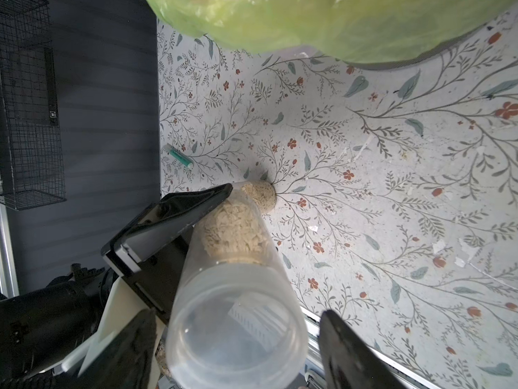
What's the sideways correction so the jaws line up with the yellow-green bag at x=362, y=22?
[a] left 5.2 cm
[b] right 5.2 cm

b

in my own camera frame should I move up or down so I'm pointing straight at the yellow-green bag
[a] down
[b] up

b

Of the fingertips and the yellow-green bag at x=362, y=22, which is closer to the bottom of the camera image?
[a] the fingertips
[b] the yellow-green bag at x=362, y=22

a

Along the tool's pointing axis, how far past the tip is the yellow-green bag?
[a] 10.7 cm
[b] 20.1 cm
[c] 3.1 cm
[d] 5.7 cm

d

